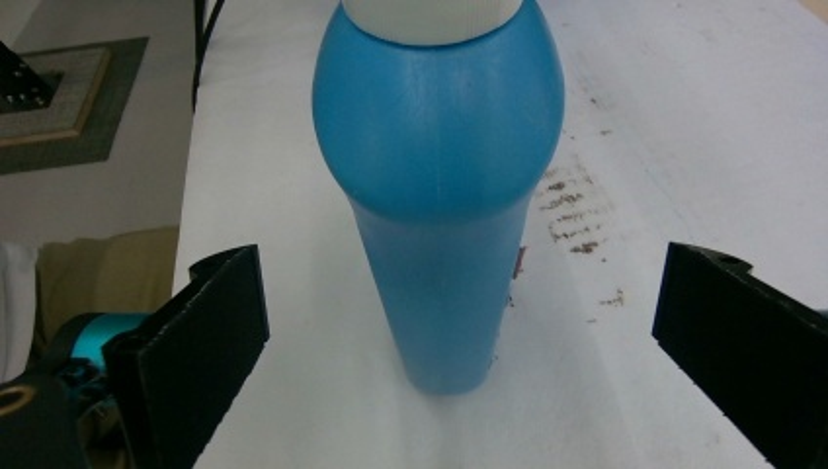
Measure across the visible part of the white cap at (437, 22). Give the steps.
Actual span: about 2.4 cm
Edge pixels: (354, 22), (504, 22)
Span in the image = 504 - 354 = 150 px
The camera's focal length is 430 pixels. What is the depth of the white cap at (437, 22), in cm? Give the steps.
Depth = focal length * actual span / span in the image = 430 * 2.4 / 150 = 6.9 cm
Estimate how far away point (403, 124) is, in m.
0.071
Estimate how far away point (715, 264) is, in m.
0.079
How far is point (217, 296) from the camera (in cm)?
8.0
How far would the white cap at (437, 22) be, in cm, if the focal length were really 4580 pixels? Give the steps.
Depth = focal length * actual span / span in the image = 4580 * 2.4 / 150 = 73.3 cm
